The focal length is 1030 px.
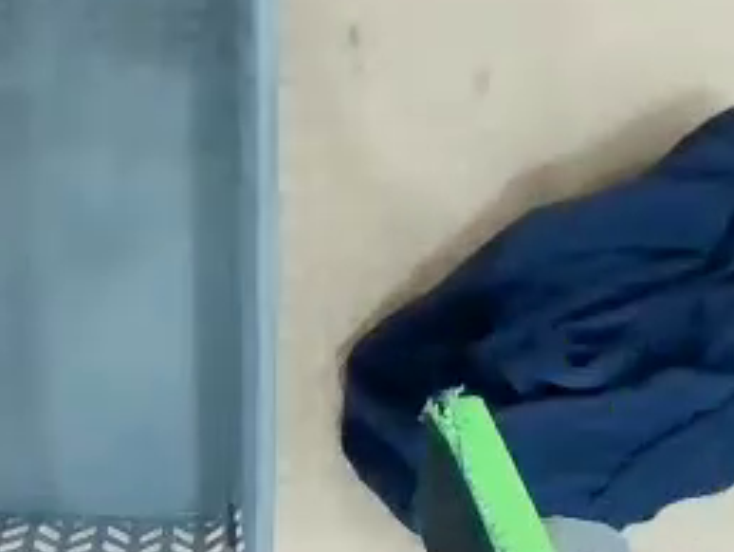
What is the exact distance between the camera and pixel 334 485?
19.59 inches

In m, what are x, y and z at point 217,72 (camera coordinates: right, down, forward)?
(-0.061, -0.084, 0.417)

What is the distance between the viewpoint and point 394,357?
0.453m

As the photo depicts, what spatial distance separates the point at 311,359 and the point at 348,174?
0.088 m

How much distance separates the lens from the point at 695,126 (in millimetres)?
455

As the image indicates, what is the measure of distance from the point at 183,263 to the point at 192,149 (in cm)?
5.1

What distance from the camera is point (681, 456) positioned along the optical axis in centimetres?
40.2

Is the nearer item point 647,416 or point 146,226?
point 647,416

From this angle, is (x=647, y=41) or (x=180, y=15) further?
(x=647, y=41)

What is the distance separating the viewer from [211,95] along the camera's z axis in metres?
0.421

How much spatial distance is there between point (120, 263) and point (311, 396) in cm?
10.9

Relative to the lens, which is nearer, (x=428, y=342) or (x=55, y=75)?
(x=55, y=75)

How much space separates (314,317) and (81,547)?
15.4cm

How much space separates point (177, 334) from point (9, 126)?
0.119 meters

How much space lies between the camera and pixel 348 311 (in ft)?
1.530

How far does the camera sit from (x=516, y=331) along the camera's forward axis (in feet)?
1.332

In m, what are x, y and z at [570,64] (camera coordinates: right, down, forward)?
(0.090, -0.090, 0.439)

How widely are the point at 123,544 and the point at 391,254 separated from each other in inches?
7.22

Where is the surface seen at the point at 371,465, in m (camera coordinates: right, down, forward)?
(0.003, 0.086, 0.468)

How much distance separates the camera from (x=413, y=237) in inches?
18.01

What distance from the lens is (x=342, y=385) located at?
477 mm
